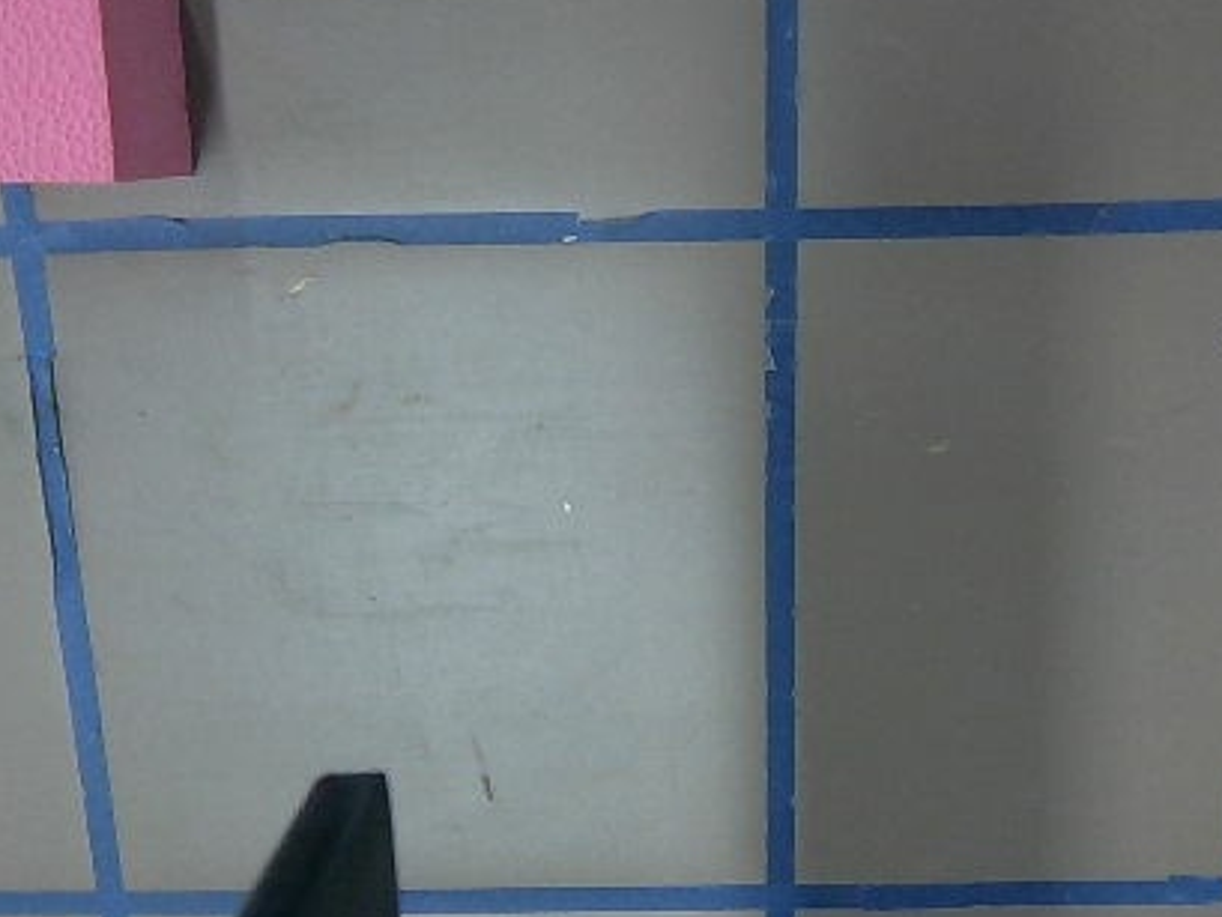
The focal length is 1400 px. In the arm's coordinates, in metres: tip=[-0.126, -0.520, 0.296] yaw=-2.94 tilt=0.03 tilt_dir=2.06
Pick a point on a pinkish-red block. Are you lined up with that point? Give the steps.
Pinkish-red block: pixel (34, 67)
Going straight down, the gripper lands at: (760, 357)
Offset right in the picture ≈ -0.192 m
Offset up in the picture ≈ 0.093 m
Picture right, in the arm's axes = (cos(yaw), sin(yaw)) = (cos(-2.94), sin(-2.94)) = (-0.980, -0.200)
Picture up, in the arm's axes = (-sin(yaw), cos(yaw)) = (0.200, -0.980)
Move = offset right · picture right + offset up · picture up = -0.192 · (-0.980, -0.200) + 0.093 · (0.200, -0.980) = (0.207, -0.053) m
Target = tip + move = (-0.126, -0.520) + (0.207, -0.053) = (0.081, -0.573) m
Length of the move = √(0.207² + (-0.053)²) = 0.214 m
Lined up (within 0.02 m)? 0.214 ≥ 0.02, so no
